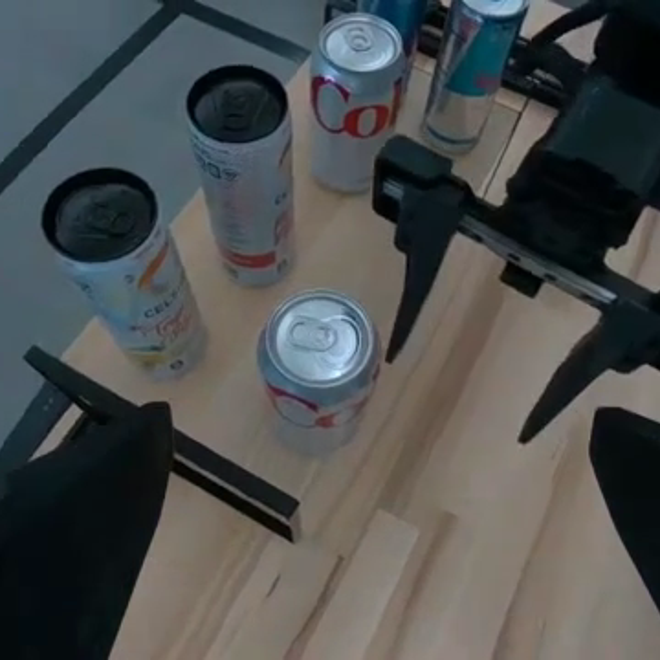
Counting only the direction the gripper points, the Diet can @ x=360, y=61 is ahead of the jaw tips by 12.6 in.
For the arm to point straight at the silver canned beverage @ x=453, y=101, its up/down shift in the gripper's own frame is 2.8 in up.
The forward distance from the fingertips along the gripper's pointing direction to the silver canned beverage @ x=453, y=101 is 16.0 in.
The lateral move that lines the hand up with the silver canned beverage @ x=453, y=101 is 2.9 in right.
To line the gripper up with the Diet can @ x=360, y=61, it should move 0.1 in left and 3.6 in up.
